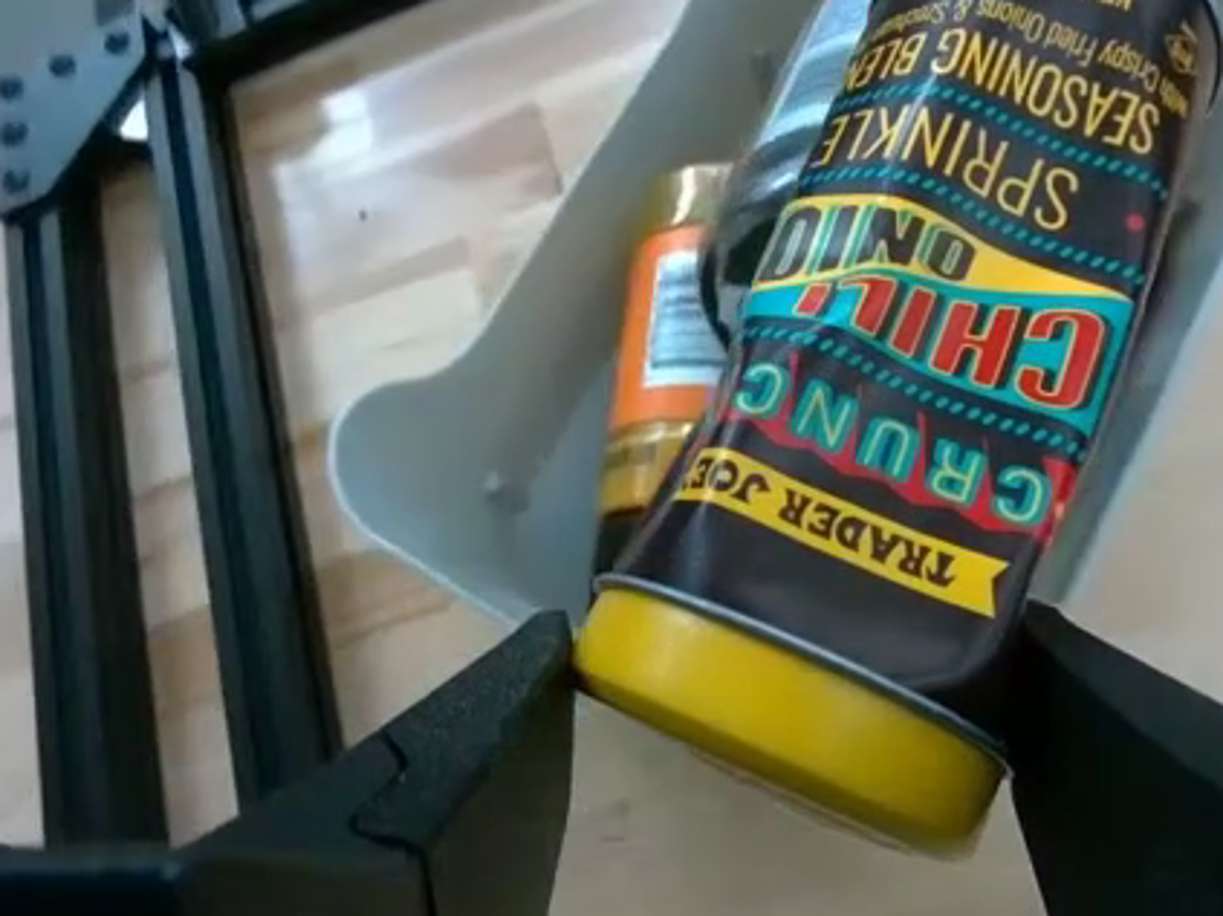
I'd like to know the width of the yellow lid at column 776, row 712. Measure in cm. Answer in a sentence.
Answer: The real width of the yellow lid at column 776, row 712 is roughly 1.2 cm.
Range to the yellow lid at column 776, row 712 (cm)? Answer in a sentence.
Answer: The yellow lid at column 776, row 712 has a depth from the camera of 8.9 cm.
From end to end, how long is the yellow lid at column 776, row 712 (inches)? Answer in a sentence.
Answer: The maximum extent of the yellow lid at column 776, row 712 is roughly 1.7 in.
